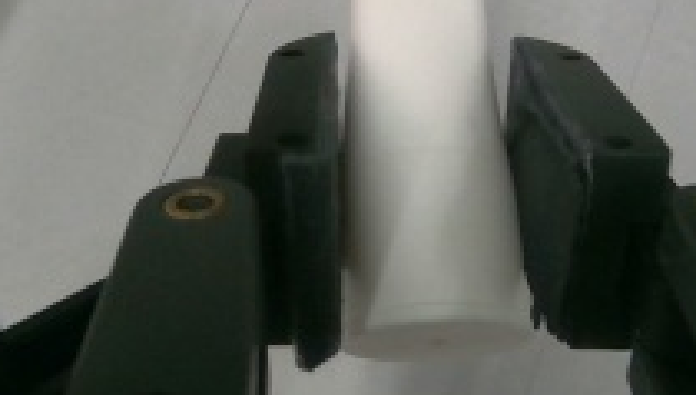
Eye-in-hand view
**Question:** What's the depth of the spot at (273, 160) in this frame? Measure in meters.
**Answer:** 0.081 metres

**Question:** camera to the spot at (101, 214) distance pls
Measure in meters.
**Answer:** 0.167 metres

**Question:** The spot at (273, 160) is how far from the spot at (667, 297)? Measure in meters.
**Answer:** 0.045 metres

